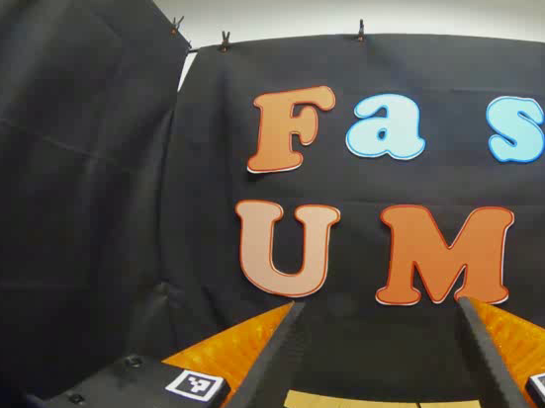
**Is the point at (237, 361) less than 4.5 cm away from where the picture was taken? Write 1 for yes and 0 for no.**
0

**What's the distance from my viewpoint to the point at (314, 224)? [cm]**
The camera is 86.0 cm from the point at (314, 224).

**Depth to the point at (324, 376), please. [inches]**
I'd estimate 32.0 in.

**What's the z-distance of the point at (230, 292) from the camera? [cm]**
The depth is 96.1 cm.

